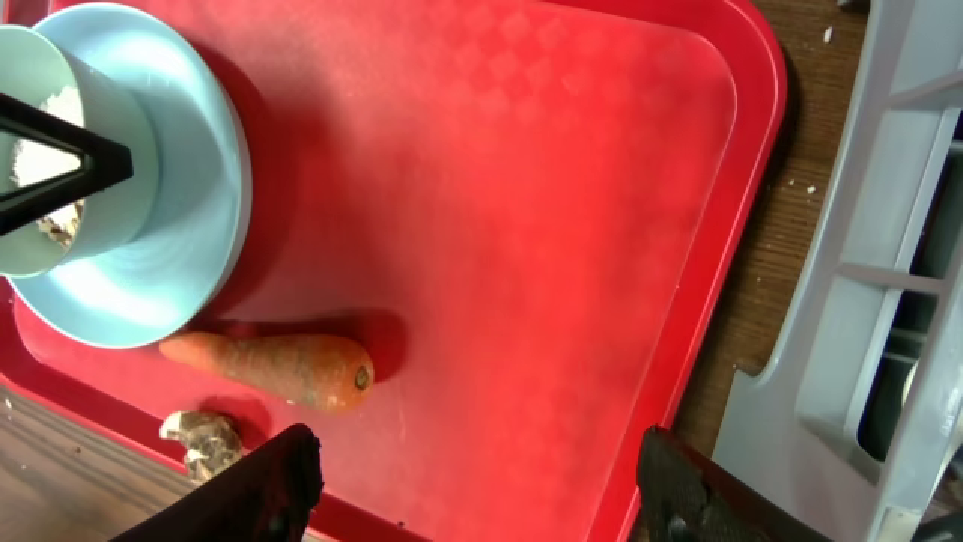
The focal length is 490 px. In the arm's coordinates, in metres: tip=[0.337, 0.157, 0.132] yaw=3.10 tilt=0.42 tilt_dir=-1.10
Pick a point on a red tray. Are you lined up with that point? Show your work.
Red tray: at (572, 226)
Spot straight below the gripper: (541, 323)
Error right in the picture ~ 0.013 m
Error up in the picture ~ 0.046 m
Picture right, in the arm's axes = (cos(yaw), sin(yaw)) = (cos(3.10), sin(3.10)) = (-0.999, 0.042)
Picture up, in the arm's axes = (-sin(yaw), cos(yaw)) = (-0.042, -0.999)
Move = error right * picture right + error up * picture up = 0.013 * (-0.999, 0.042) + 0.046 * (-0.042, -0.999) = (-0.015, -0.045) m
Target = tip + move = (0.337, 0.157) + (-0.015, -0.045) = (0.322, 0.112) m
Length of the move = sqrt((-0.015)**2 + (-0.045)**2) = 0.047 m
Lined up (within 0.02 m)? 0.047 >= 0.02, so no
